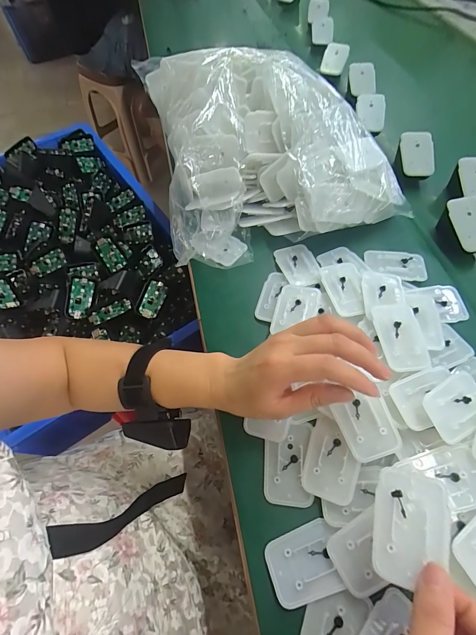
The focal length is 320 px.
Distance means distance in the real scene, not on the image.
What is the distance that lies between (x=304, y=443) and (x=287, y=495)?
4.6 cm

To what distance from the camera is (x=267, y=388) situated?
0.794 ft

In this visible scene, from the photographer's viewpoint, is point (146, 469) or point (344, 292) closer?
point (344, 292)

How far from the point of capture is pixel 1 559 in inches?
7.43

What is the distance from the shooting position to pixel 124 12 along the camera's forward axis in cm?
92.0

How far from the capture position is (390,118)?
0.881 meters

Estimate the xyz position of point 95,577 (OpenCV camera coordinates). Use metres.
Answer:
(-0.119, 0.218, 0.267)

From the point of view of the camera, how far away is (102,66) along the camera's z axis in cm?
111.9

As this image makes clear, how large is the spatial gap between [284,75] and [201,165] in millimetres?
126

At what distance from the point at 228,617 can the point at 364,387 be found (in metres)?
0.317

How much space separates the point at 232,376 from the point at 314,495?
121 millimetres

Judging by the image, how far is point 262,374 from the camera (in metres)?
0.243

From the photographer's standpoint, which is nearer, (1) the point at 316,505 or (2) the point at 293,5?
(1) the point at 316,505

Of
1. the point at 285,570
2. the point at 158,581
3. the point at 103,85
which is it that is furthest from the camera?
the point at 103,85

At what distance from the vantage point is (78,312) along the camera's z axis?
49.9 cm

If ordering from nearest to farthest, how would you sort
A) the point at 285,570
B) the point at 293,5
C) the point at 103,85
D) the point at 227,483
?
the point at 285,570 → the point at 227,483 → the point at 293,5 → the point at 103,85

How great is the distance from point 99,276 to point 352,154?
1.410ft

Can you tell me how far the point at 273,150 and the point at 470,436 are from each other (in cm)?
36.0

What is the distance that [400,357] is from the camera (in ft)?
0.984

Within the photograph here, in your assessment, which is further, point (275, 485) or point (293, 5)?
point (293, 5)

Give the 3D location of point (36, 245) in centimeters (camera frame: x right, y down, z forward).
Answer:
(-35.8, -12.7, 56.5)

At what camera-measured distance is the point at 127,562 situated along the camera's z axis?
0.294 meters

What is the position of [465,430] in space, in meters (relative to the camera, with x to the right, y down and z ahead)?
(0.188, 0.093, 0.263)
